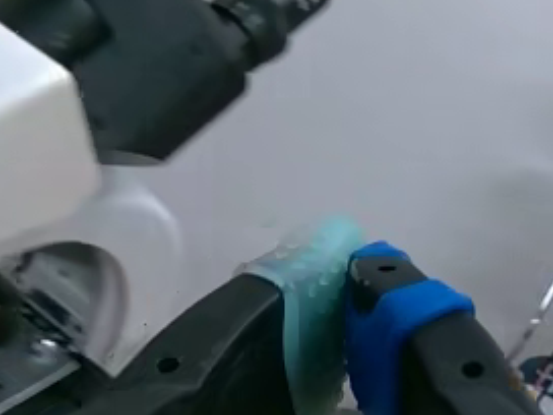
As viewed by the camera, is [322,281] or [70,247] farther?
[70,247]

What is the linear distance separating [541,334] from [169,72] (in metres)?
1.378

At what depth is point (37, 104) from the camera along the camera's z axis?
9.59 inches

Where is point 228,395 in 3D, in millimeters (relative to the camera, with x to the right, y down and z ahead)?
(-5, 22, 94)

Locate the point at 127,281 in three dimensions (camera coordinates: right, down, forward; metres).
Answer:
(-0.065, 0.034, 0.372)

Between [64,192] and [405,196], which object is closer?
[64,192]

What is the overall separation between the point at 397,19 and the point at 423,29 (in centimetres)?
4.6

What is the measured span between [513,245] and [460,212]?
0.427ft

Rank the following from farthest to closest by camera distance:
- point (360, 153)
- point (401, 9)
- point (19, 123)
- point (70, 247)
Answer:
point (360, 153) → point (401, 9) → point (70, 247) → point (19, 123)

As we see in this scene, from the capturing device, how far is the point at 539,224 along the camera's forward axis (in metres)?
1.427

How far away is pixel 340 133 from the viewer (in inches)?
53.08

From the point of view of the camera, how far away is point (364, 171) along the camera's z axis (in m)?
1.388

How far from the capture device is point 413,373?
94mm

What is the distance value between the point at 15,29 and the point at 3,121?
0.054 meters

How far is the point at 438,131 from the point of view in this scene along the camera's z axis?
1341 mm

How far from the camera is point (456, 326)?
97 mm

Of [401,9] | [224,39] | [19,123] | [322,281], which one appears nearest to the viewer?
[322,281]

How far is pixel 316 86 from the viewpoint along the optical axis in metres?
1.301

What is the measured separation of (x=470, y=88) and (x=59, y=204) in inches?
43.75

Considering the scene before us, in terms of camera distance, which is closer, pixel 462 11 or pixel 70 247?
pixel 70 247

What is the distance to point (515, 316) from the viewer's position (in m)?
1.529

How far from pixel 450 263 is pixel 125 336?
3.811 ft

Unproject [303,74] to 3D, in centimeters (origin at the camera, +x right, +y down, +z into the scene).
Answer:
(4.7, -21.0, 128.8)
